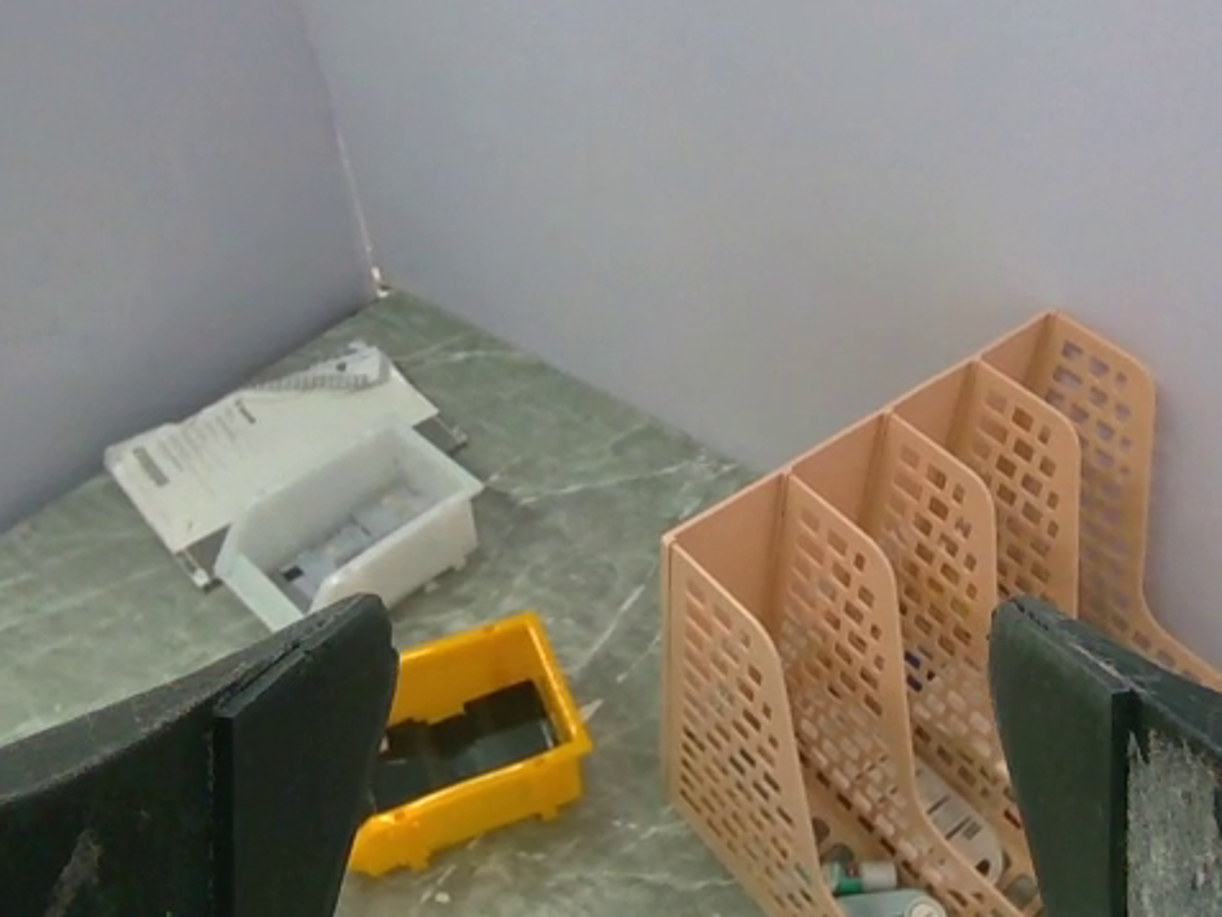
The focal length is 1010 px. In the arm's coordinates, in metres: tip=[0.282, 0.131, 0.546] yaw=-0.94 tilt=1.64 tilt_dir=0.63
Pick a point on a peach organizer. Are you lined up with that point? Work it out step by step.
Peach organizer: at (874, 626)
Where the gripper would land if it went straight down: below the picture
Gap right in the picture ≈ 0.098 m
Gap up in the picture ≈ 0.234 m
Picture right, in the arm's axes = (cos(yaw), sin(yaw)) = (cos(-0.94), sin(-0.94)) = (0.590, -0.808)
Picture up, in the arm's axes = (-sin(yaw), cos(yaw)) = (0.808, 0.590)
Move = gap right × picture right + gap up × picture up = 0.098 × (0.590, -0.808) + 0.234 × (0.808, 0.590) = (0.247, 0.059) m
Target = tip + move = (0.282, 0.131) + (0.247, 0.059) = (0.529, 0.190) m
Distance to move = √(0.247² + 0.059²) = 0.254 m
Lined up (within 0.02 m)? 0.254 ≥ 0.02, so no
